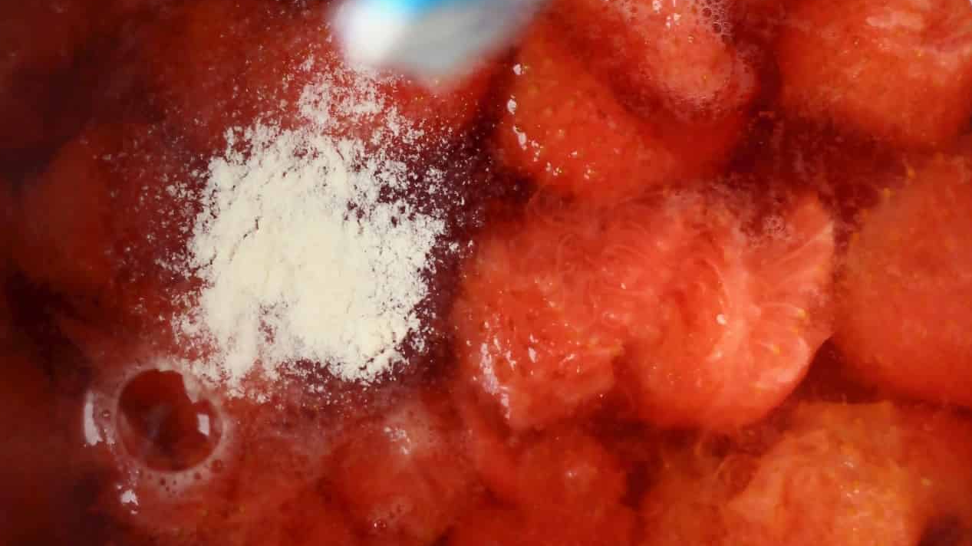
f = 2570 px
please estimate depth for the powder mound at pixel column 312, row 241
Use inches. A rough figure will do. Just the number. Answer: 11
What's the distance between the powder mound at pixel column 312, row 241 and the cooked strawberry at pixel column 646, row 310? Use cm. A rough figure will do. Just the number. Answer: 4
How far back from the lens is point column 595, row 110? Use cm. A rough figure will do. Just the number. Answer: 28
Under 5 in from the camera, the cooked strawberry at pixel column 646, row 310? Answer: Nope.
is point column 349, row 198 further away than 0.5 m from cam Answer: Nope.
